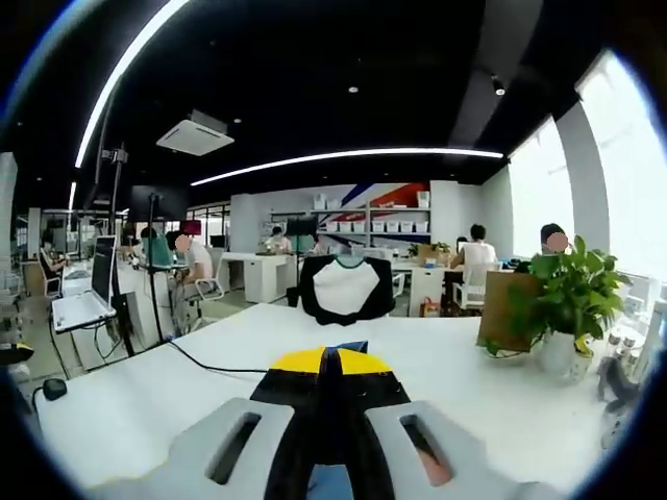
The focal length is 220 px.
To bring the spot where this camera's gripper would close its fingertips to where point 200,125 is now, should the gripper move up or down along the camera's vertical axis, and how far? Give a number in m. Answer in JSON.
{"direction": "up", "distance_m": 1.624}

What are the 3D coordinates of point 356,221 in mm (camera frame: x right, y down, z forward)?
(608, -658, 5165)

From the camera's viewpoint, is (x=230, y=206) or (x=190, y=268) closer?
(x=190, y=268)

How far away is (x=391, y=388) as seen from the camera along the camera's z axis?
67mm

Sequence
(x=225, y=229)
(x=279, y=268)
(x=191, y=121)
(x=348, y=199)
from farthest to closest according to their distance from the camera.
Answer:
(x=225, y=229) → (x=348, y=199) → (x=279, y=268) → (x=191, y=121)

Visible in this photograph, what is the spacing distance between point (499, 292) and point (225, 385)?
0.82 m

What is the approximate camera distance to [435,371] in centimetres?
47.5

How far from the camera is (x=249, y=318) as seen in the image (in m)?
0.89

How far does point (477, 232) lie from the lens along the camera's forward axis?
2219 mm

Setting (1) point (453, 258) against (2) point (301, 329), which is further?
(1) point (453, 258)

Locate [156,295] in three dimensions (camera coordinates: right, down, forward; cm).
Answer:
(-168.6, 44.8, 159.8)

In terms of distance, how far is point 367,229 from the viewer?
16.419ft

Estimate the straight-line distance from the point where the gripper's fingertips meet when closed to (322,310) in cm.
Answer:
89.1

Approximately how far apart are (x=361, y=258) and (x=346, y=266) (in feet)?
0.27

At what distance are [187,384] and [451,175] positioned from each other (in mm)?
5495

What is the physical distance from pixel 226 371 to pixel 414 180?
519.3cm

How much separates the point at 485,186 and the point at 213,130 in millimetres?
5386

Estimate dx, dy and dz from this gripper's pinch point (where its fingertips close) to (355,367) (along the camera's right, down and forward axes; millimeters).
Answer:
(-1, -4, -42)

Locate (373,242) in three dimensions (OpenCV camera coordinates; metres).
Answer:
(0.962, -0.157, 4.939)

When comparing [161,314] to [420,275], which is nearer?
[161,314]

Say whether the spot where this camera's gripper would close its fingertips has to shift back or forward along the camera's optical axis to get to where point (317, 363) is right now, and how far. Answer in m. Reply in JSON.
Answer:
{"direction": "back", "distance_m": 0.037}

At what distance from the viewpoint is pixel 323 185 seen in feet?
18.12

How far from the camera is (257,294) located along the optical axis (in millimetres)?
3373

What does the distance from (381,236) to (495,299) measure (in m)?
4.40

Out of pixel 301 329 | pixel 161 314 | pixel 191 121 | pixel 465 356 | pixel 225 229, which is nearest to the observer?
pixel 465 356

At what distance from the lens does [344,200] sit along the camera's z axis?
5.37m

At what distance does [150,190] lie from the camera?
4.727 feet
